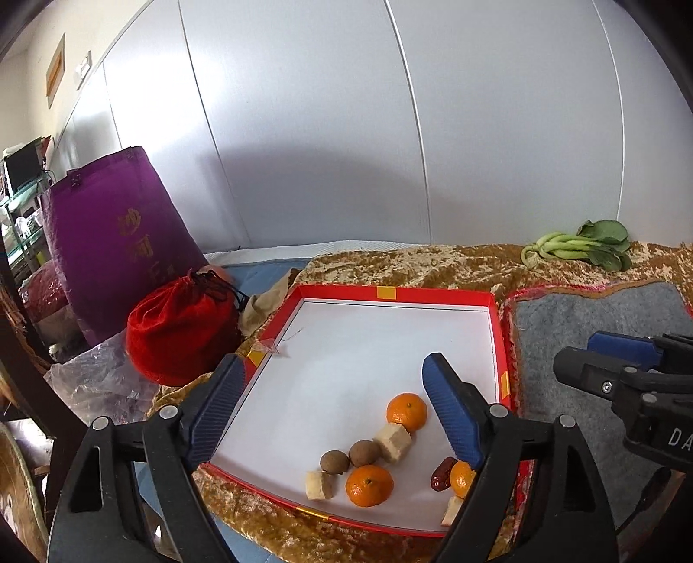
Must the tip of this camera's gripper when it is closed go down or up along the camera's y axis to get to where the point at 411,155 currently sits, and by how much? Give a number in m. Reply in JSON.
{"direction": "up", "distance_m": 0.232}

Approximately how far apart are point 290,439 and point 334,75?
47.8cm

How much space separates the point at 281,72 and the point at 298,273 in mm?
347

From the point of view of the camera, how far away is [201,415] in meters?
0.069

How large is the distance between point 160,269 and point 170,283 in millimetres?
31

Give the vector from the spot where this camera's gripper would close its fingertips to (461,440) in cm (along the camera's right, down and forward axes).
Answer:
(4.0, 1.4, -6.4)

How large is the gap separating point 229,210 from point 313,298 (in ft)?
1.062

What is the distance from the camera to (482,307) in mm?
290

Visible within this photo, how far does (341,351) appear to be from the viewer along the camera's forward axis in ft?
0.956

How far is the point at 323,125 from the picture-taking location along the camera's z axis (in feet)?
1.244

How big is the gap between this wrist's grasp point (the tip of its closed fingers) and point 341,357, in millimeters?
161

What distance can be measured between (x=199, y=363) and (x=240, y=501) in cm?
16.7

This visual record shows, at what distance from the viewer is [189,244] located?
0.459 m

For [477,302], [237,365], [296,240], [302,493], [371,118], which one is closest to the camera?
[237,365]

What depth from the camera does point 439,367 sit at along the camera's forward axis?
0.312 ft

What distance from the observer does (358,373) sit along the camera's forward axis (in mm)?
263

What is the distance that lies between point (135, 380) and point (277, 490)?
25.3 cm

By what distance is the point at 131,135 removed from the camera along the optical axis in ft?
1.619

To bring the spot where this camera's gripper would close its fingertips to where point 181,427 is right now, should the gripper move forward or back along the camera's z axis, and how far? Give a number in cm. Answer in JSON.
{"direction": "back", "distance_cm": 6.7}

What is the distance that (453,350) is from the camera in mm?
258

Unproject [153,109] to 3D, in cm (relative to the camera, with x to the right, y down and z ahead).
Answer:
(-43.5, -42.1, 43.1)

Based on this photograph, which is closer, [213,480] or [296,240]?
[213,480]

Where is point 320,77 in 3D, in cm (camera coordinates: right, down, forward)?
(-2.0, -32.3, 32.7)

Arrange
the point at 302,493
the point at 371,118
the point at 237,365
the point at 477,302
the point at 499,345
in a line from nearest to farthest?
1. the point at 237,365
2. the point at 302,493
3. the point at 499,345
4. the point at 477,302
5. the point at 371,118

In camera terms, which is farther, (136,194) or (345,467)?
(136,194)

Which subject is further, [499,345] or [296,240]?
[296,240]

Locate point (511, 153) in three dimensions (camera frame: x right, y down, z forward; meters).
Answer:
(0.269, -0.196, 0.301)
